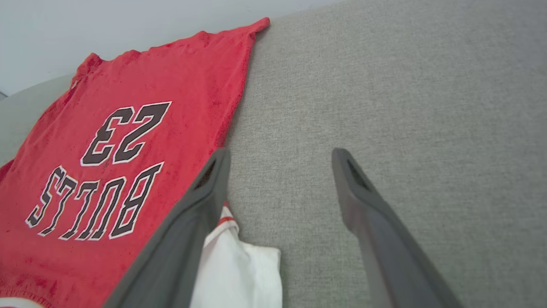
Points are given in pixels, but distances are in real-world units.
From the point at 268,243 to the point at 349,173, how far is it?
0.114m

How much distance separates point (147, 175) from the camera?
0.822 feet

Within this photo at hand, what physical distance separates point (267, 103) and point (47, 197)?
0.267 metres

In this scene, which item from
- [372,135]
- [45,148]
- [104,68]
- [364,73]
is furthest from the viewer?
[104,68]

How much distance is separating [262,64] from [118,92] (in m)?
0.219

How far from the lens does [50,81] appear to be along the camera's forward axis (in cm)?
50.4

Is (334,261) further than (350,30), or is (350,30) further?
(350,30)

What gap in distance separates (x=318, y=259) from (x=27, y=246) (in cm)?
29.5

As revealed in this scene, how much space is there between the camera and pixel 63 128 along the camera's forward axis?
352 mm

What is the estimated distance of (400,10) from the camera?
0.928 feet

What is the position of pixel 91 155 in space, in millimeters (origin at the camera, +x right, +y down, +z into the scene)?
(-211, 1, 296)

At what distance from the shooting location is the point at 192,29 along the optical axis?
57.2 centimetres

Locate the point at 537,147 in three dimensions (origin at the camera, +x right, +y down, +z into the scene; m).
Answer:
(0.182, -0.004, 0.165)

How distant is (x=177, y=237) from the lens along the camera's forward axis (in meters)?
0.070

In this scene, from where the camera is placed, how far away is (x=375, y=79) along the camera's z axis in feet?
0.759

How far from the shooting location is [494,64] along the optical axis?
207 mm

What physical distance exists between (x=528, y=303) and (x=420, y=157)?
0.326 ft

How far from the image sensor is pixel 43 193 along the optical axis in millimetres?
289

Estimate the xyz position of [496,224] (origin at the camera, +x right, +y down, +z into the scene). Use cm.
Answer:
(13.6, 4.3, 15.1)

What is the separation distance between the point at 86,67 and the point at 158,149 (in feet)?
0.998

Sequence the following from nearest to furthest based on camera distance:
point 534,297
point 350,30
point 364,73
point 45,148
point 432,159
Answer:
point 534,297, point 432,159, point 364,73, point 350,30, point 45,148

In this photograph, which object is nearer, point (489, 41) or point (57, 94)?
point (489, 41)

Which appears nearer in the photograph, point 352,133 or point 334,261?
point 334,261
